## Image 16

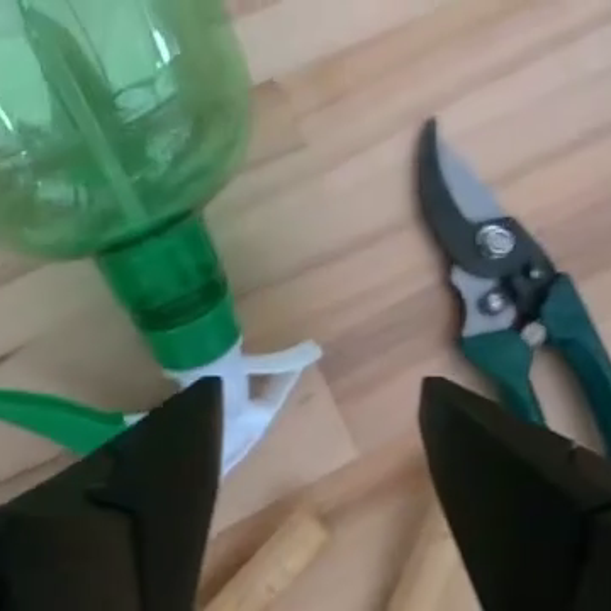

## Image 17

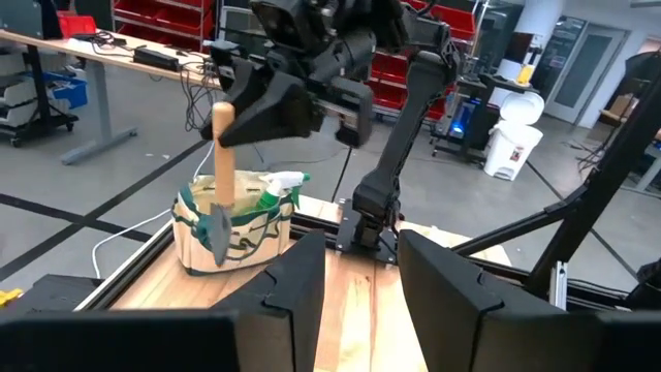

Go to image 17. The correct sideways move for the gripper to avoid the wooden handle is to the right.
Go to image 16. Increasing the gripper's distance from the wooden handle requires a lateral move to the left.
